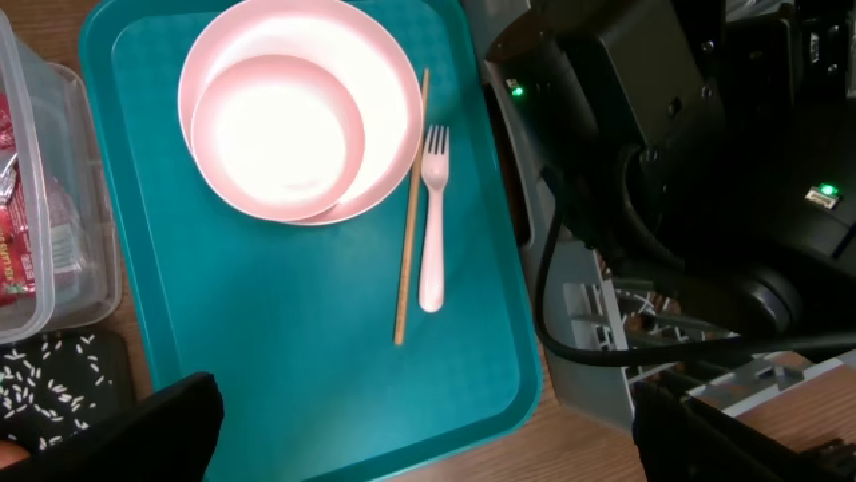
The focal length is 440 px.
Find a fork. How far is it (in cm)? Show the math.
Position in the image: (435, 154)
Endpoints: (430, 312), (437, 126)
Apparent span = √((437 - 430)² + (312 - 126)²) = 186 px
Real span ≈ 16.2 cm
Distance = focal length × real span / apparent span = 440 × 16.2 / 186 = 38.3 cm
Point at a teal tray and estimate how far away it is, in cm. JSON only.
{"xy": [265, 295], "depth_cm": 34.6}
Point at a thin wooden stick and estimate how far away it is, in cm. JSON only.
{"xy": [425, 75], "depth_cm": 38.5}
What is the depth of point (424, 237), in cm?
37.7
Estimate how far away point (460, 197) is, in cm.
39.1
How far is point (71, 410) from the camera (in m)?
0.310
